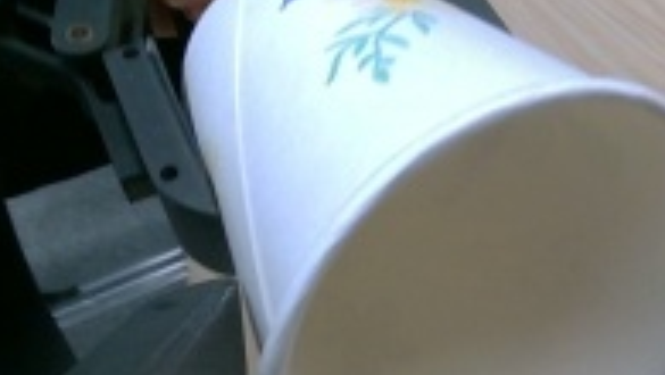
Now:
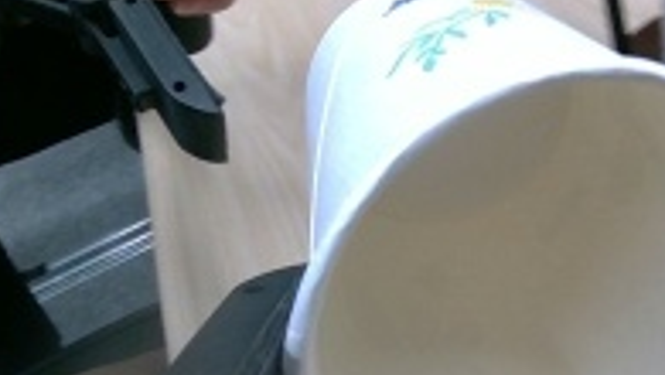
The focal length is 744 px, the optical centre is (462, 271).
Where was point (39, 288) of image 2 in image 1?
[65, 311]
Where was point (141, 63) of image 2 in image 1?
moved
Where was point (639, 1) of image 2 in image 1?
out of view
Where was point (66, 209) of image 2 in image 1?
[103, 233]
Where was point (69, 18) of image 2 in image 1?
moved
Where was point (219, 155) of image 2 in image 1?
moved
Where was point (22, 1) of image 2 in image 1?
moved
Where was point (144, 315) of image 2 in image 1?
hidden
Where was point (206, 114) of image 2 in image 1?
moved
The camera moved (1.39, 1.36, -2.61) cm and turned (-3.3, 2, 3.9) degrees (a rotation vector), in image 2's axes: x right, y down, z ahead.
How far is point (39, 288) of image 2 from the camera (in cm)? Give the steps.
In image 1: (65, 311)
Lens distortion: small
Without the rotation = (65, 311) rotated by (3.3, -2, -3.9) degrees = (34, 297)
Shift in y = 297 − 288 = 9 px, too small to triangulate
Depth by eye ≈ 139.7 cm
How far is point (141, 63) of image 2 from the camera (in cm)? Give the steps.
In image 1: it moved, so can't triangulate
Depth by eye ≈ 17.6 cm
